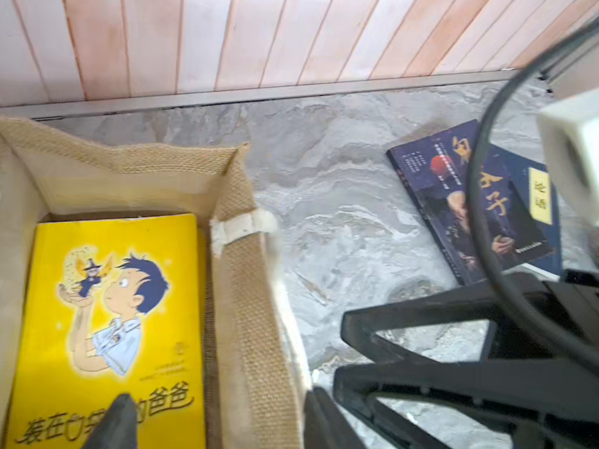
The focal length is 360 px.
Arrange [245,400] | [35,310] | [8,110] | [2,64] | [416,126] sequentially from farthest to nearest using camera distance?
[416,126] → [8,110] → [2,64] → [35,310] → [245,400]

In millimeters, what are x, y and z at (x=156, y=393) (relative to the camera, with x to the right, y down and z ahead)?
(-110, 120, 269)

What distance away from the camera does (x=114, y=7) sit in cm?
38.1

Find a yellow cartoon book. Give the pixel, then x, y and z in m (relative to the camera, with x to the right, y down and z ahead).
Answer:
(111, 315), at (-0.154, 0.070, 0.279)

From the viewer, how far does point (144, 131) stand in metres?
0.466

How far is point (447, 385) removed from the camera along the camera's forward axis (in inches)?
6.10

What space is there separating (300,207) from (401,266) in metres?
0.153

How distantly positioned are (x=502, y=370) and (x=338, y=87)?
21.79 inches

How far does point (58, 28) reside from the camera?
370mm

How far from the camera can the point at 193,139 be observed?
49.0 centimetres

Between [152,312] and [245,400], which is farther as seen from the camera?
[152,312]

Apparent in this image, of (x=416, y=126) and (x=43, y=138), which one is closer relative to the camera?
(x=43, y=138)

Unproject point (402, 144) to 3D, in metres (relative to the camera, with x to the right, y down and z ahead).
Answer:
(0.147, -0.115, 0.592)

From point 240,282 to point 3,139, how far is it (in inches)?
7.12

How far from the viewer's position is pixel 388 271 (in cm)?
52.6

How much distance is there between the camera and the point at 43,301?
0.267 metres

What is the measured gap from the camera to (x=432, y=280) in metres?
0.545

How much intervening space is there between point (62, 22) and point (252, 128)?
27.9cm
